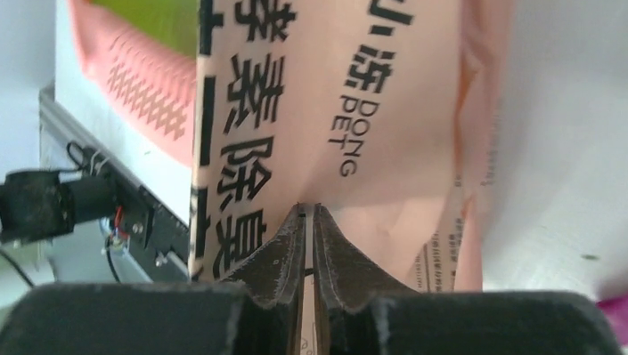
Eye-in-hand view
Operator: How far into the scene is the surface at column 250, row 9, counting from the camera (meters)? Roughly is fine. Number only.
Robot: 0.10
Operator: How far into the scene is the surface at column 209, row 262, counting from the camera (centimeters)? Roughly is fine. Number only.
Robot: 11
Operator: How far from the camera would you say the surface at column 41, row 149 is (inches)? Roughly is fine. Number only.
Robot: 29
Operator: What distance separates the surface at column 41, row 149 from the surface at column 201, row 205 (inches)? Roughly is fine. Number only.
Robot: 32
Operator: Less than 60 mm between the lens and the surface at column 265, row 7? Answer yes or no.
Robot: no
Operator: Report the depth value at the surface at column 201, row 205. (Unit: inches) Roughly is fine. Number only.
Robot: 4
